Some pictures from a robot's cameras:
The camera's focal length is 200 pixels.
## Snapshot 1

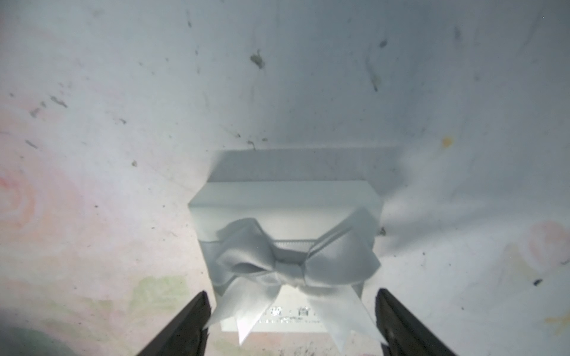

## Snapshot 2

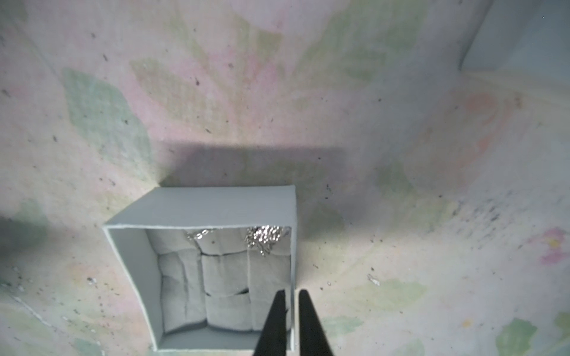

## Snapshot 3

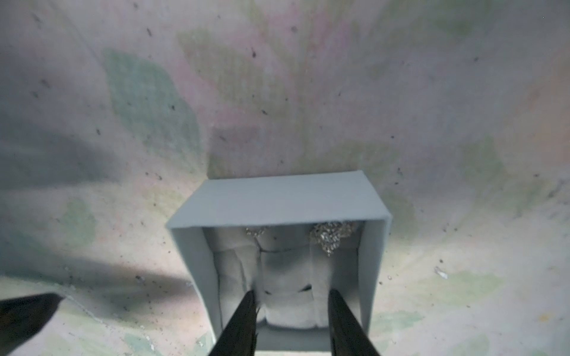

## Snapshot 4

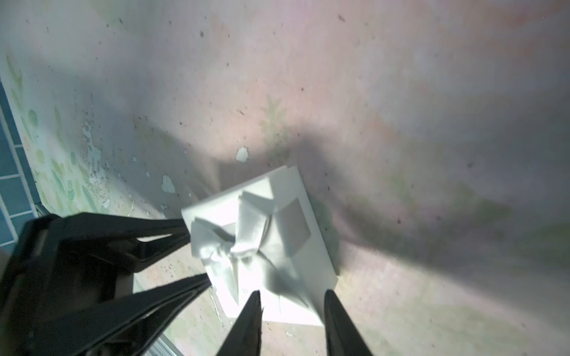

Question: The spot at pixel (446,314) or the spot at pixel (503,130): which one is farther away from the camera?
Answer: The spot at pixel (446,314).

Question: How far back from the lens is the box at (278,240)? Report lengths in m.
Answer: 0.094 m.

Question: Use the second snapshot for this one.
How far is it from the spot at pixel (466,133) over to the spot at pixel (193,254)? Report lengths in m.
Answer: 0.148 m.

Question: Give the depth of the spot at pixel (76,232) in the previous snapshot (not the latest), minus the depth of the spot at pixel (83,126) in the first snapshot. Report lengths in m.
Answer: 0.028 m.

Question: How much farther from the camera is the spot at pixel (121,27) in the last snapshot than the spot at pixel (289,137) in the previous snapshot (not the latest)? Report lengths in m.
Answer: 0.076 m.

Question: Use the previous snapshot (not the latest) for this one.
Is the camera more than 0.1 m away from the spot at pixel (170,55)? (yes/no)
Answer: No.

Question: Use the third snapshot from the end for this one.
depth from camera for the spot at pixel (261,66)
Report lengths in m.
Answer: 0.084 m.

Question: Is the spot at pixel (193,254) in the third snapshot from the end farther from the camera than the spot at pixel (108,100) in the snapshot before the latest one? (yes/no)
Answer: Yes.

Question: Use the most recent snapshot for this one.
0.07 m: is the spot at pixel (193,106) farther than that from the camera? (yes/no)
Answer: Yes.

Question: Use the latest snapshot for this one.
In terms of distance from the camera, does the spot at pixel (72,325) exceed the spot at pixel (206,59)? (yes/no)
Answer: No.

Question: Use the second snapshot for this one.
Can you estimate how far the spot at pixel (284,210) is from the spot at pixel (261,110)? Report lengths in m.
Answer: 0.043 m.

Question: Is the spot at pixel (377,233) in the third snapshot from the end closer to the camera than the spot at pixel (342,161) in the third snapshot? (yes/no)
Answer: No.

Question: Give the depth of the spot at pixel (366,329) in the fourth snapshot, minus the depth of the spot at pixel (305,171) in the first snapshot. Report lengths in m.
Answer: 0.035 m.

